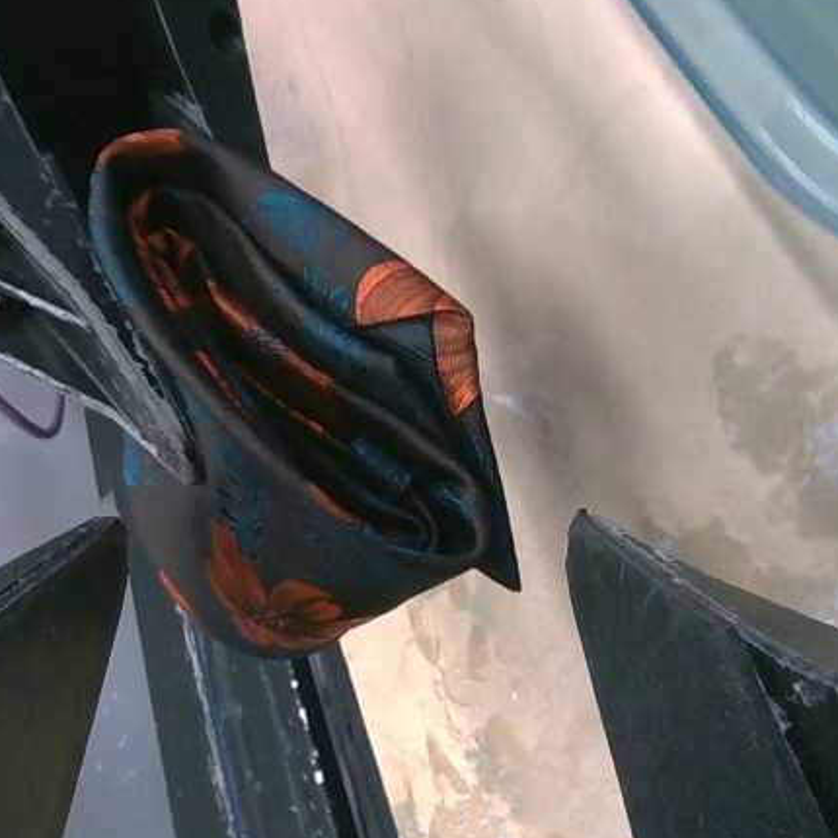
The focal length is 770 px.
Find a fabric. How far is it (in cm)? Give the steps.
Location: (320, 363)
Endpoints: (249, 162), (337, 637)
Size in the image = √((337 − 249)² + (637 − 162)²) = 483 px
Physical size ≈ 9.0 cm
Depth = focal length × physical size / size in the image = 770 × 9.0 / 483 = 14.3 cm
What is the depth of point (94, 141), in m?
0.17
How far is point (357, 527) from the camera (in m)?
0.13
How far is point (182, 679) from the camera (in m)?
0.38
